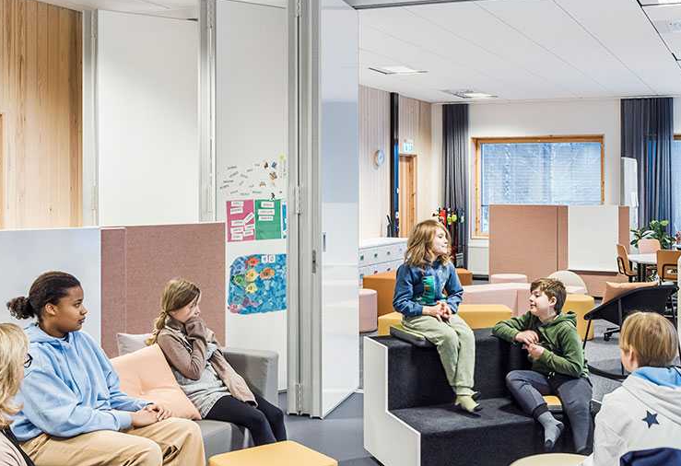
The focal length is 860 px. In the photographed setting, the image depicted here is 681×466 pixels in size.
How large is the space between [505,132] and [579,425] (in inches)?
378

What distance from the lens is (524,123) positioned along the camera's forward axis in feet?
43.5

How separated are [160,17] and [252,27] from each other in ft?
3.56

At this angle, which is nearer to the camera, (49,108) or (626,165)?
(49,108)

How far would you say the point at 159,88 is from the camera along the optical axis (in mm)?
6777

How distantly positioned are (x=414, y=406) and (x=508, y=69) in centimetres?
610

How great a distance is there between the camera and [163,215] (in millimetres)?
6798

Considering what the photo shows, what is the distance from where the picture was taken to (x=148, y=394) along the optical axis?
13.4ft

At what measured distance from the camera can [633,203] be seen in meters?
11.0

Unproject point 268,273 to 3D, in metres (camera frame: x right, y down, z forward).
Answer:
(-0.50, 0.29, 6.15)

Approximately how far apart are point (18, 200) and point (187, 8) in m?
1.85

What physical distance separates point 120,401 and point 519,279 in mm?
6327

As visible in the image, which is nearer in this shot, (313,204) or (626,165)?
(313,204)

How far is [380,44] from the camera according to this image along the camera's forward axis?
8310 mm

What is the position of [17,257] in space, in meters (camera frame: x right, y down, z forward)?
(-1.67, 0.13, 4.67)

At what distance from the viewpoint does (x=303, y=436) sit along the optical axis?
525 cm

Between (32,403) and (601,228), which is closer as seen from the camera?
(32,403)

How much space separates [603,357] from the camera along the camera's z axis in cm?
736

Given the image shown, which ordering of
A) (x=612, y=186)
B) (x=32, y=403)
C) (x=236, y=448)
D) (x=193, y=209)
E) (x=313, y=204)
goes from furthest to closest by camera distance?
(x=612, y=186) → (x=193, y=209) → (x=313, y=204) → (x=236, y=448) → (x=32, y=403)

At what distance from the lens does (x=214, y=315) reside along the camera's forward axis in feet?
19.5

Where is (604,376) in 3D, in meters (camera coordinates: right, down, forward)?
(2.08, 1.13, 6.63)

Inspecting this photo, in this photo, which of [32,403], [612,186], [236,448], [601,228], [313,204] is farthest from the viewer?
[612,186]

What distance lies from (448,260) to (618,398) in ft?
7.81
